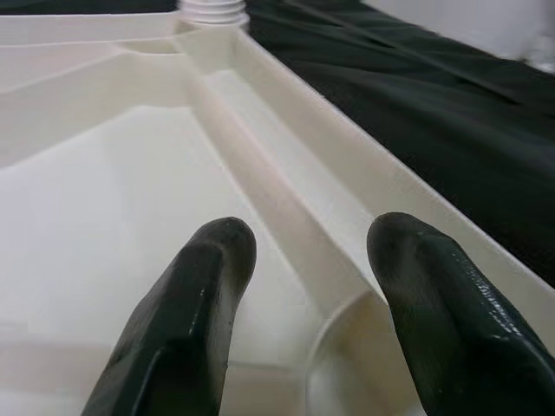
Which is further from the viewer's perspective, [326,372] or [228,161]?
[228,161]

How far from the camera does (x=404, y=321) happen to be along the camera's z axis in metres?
0.08

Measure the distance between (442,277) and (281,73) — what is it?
0.20m

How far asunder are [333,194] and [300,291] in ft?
0.20

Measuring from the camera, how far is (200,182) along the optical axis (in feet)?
0.61

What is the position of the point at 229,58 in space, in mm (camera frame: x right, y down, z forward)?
(-40, -115, 266)

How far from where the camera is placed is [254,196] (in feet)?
0.58

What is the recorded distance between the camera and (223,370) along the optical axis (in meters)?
0.07

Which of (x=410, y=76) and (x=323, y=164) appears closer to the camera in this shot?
(x=323, y=164)

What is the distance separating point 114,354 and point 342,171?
0.15m

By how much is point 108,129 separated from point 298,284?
0.15 metres

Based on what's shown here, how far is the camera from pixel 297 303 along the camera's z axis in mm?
125

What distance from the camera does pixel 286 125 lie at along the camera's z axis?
223 mm

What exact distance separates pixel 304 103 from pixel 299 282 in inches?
4.72

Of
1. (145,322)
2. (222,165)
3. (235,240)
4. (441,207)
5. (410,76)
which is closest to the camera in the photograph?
(145,322)

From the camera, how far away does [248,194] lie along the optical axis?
17.9 cm

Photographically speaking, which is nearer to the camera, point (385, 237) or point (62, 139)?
point (385, 237)

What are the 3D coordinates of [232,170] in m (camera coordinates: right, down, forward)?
(-0.027, -0.021, 0.194)

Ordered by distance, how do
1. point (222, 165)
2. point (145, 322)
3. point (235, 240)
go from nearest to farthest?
point (145, 322) < point (235, 240) < point (222, 165)

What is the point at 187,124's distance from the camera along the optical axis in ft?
0.74

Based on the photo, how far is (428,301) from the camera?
68mm

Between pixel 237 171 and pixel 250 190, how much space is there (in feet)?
0.06

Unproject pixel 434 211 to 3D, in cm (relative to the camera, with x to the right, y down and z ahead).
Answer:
(6.5, 0.1, 14.8)
